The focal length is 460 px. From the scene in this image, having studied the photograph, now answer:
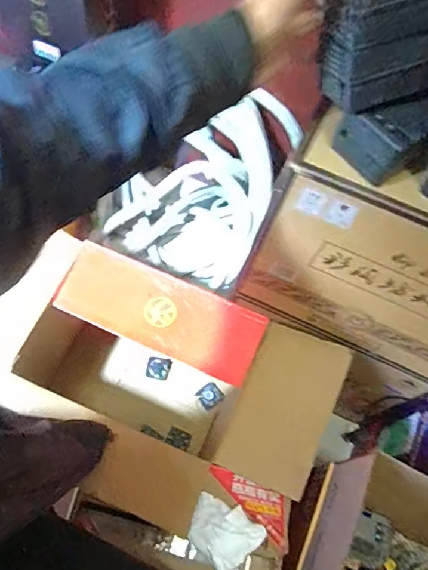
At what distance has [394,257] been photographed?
0.631 metres

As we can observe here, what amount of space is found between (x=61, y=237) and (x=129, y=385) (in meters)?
0.379

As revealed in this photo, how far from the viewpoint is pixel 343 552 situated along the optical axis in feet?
1.963

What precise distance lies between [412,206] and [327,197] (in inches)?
3.54

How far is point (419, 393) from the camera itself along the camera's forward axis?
855 mm

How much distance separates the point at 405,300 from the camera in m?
0.685

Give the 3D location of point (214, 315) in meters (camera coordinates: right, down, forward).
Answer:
(-0.011, 0.067, 0.849)

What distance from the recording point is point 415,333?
0.737 m

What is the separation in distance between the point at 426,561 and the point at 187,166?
0.949m

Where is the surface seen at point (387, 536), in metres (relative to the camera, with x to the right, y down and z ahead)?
(0.315, 0.483, 0.862)

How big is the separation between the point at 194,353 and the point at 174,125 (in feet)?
1.594

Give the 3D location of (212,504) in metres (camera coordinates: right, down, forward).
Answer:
(-0.008, 0.330, 0.648)

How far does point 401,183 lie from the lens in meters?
0.580

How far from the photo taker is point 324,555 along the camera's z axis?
2.028ft

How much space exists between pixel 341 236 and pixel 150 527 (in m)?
0.497

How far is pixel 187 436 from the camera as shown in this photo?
994 mm

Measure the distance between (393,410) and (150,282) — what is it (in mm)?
573

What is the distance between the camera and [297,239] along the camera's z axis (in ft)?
2.182
